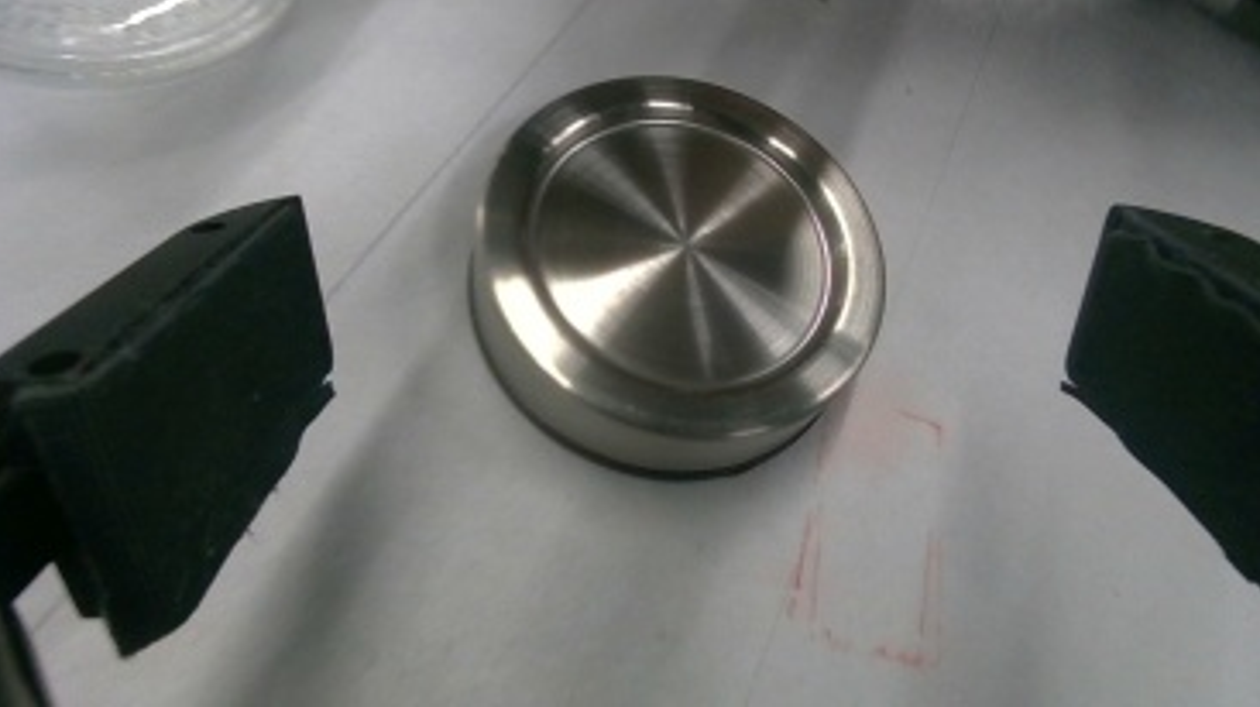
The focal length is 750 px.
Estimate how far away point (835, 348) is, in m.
0.124
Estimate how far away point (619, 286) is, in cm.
12.1
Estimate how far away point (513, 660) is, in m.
0.108
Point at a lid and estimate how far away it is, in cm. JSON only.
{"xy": [674, 276], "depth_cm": 12.5}
